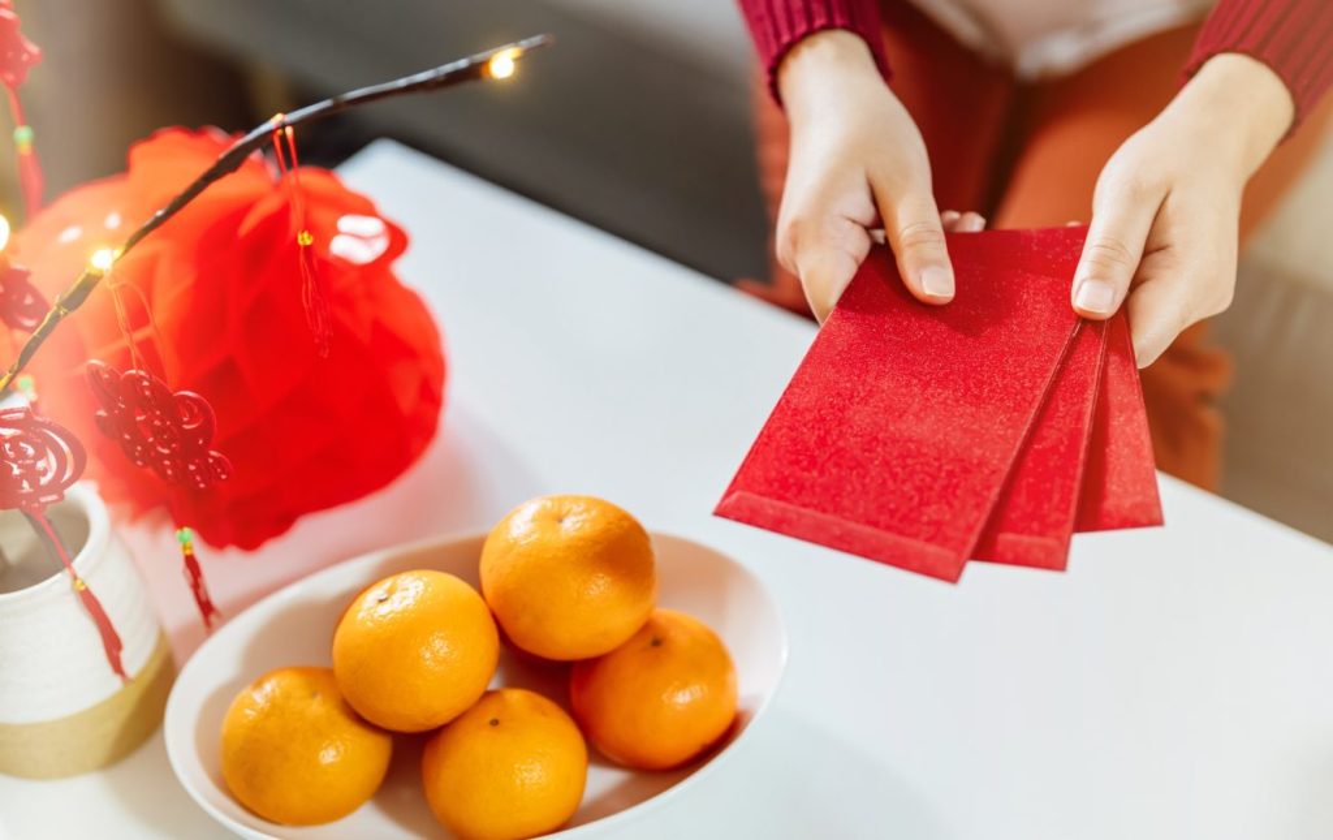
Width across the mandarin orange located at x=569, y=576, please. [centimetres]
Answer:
6.7 cm.
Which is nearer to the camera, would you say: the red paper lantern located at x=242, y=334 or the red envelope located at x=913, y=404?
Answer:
The red envelope.
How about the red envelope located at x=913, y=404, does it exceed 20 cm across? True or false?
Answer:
False.
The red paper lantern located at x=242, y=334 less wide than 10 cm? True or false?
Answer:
False.
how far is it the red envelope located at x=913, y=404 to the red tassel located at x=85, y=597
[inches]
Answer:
12.4 in.
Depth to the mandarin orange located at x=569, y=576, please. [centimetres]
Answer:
68.6 cm.
